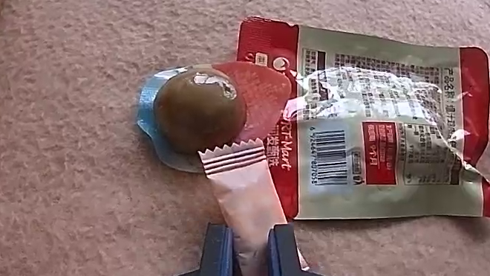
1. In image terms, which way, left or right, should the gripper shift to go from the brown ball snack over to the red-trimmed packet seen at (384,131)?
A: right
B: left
A
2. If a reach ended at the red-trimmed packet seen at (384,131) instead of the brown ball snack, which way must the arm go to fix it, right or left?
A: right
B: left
B
